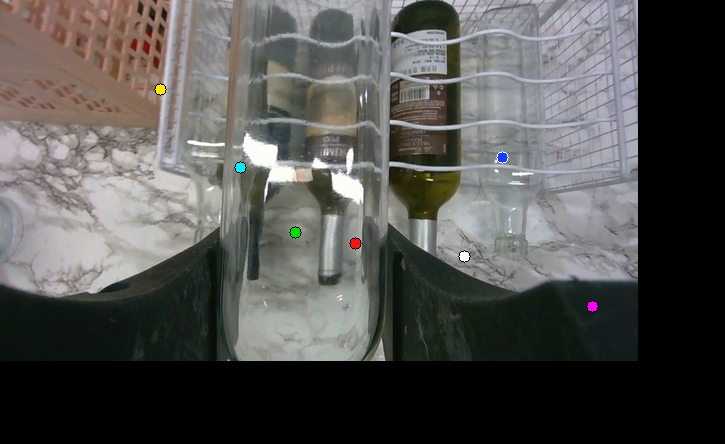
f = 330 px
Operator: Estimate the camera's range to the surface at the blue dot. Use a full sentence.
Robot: The surface at the blue dot lies at roughly 382 millimetres from the camera.
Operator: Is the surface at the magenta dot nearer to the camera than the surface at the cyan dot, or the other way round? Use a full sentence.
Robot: Between the surface at the cyan dot and the surface at the magenta dot, the lens is nearest to the surface at the magenta dot.
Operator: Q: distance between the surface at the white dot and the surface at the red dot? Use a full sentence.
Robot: The straight-line distance between the surface at the white dot and the surface at the red dot is 311 millimetres.
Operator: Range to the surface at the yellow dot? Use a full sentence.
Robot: The camera is separated from the surface at the yellow dot by 388 millimetres.
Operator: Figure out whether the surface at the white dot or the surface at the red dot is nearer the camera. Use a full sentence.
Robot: In this photo, of the surface at the red dot and the surface at the white dot, the one closer to the camera is the surface at the red dot.
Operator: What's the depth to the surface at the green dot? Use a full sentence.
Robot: The surface at the green dot is at a depth of 105 millimetres.
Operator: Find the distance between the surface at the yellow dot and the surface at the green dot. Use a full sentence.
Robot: The Euclidean distance from the surface at the yellow dot to the surface at the green dot measures 360 millimetres.
